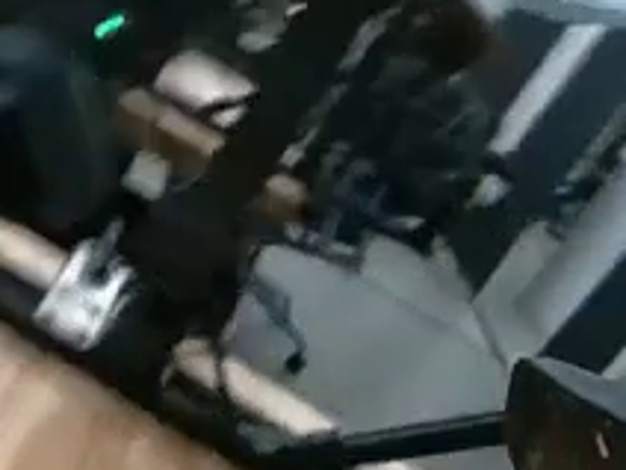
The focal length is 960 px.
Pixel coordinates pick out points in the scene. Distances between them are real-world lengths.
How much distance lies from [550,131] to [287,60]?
4554 mm

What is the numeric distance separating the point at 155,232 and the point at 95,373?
127mm

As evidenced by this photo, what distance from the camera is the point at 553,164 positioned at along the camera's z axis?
16.631 ft

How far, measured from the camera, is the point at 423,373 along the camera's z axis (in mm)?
3868

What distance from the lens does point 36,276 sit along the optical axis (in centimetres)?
78.2

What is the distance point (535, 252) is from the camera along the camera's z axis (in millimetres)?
5089

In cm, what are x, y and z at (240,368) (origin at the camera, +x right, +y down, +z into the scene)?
(-7.0, 12.6, 92.1)

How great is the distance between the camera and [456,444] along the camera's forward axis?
74.4cm

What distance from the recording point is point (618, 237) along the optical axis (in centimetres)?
472.8

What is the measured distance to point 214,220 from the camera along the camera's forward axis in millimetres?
685

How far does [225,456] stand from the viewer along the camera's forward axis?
748mm

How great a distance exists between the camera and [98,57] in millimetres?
330

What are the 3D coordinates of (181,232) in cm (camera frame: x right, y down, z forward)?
(-9.5, -0.2, 69.1)

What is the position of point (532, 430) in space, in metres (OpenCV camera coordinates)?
(0.023, 0.021, 0.111)

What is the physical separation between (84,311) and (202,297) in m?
0.122

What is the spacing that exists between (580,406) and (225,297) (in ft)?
2.008

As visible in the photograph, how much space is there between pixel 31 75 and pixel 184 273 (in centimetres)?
44.7
